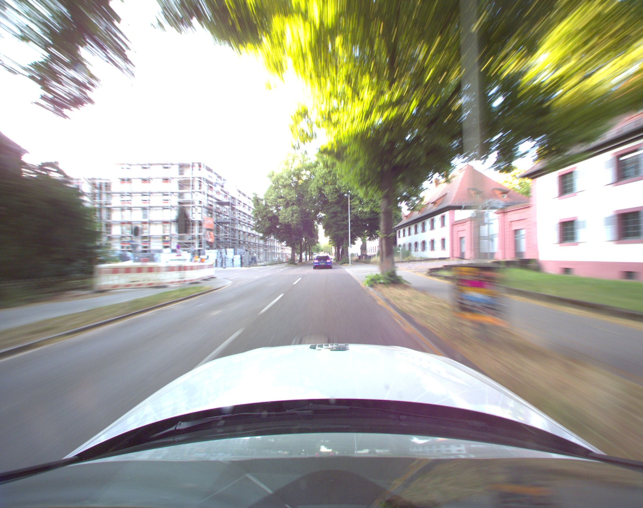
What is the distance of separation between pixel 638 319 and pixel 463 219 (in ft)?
81.9

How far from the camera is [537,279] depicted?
1091 cm

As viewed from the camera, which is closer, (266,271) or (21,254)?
(21,254)

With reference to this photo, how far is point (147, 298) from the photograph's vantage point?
8.03 m

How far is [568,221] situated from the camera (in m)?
15.2

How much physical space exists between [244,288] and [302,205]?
32.9 m

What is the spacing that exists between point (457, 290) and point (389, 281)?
5.49 m

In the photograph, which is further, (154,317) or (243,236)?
(243,236)

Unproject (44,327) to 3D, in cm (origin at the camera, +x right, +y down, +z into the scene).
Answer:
(-574, 151, 490)

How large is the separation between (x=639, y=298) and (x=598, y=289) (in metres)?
1.81

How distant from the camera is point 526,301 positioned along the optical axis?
6.67 meters

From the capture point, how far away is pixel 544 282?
31.5ft

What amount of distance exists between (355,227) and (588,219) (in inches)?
860

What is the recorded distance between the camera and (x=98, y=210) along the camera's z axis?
10307 millimetres

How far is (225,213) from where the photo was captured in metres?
41.6

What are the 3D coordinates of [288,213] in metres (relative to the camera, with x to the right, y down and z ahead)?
(-5.06, -5.11, 32.16)

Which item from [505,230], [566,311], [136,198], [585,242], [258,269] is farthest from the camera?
[136,198]

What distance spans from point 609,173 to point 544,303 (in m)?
12.5

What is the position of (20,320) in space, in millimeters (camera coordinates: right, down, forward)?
(-7103, 1561, 5591)

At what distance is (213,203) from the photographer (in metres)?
39.5

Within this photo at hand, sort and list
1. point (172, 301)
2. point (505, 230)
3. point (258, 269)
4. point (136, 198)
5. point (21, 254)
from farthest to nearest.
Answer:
point (136, 198)
point (258, 269)
point (505, 230)
point (21, 254)
point (172, 301)

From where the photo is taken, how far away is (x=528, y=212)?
18206mm
